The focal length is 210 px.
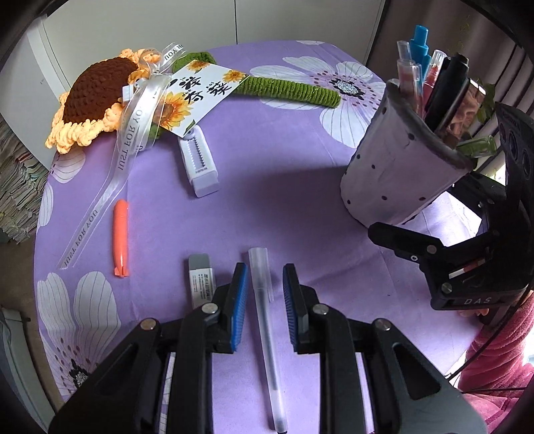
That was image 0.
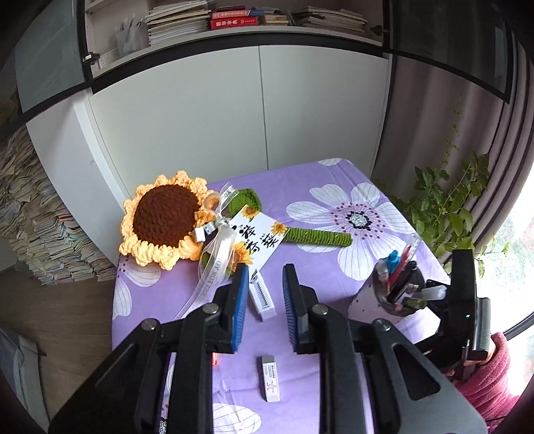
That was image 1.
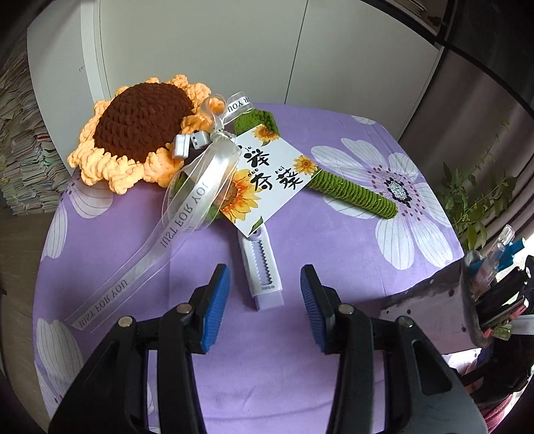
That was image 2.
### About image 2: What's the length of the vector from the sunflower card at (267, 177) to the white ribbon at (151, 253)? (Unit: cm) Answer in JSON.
{"value_cm": 12.8}

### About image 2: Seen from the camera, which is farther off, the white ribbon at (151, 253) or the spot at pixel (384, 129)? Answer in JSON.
{"value": "spot at pixel (384, 129)"}

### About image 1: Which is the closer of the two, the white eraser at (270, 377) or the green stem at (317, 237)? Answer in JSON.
{"value": "white eraser"}

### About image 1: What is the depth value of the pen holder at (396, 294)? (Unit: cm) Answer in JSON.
{"value_cm": 15.4}

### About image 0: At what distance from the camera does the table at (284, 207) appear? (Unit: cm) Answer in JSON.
{"value_cm": 15.8}

